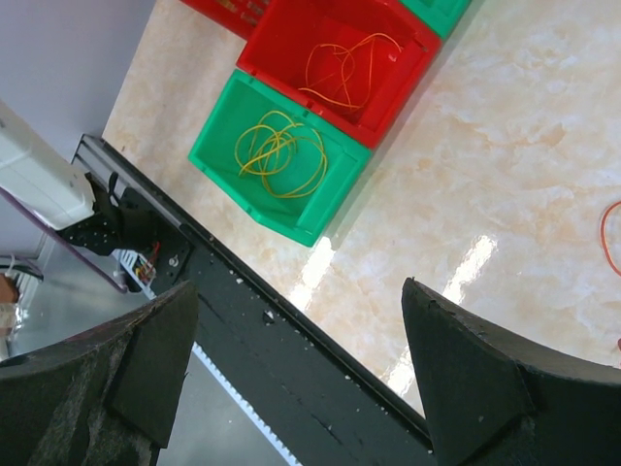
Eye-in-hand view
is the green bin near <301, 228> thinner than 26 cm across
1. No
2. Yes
2. Yes
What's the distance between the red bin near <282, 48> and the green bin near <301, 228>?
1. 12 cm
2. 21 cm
2. 21 cm
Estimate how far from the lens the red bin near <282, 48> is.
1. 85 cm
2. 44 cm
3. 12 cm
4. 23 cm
2. 44 cm
